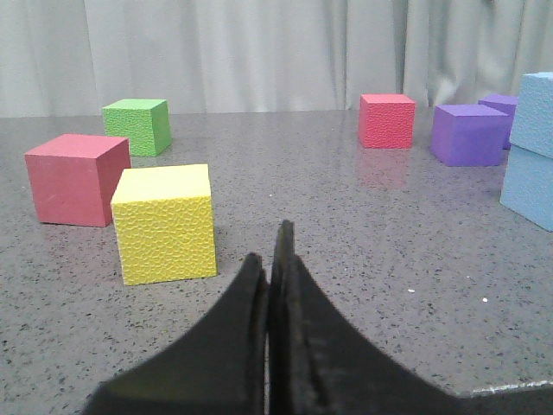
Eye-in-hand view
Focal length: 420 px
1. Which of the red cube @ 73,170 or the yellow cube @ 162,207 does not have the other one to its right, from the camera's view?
The yellow cube.
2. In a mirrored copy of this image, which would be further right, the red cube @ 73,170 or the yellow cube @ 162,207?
The red cube.
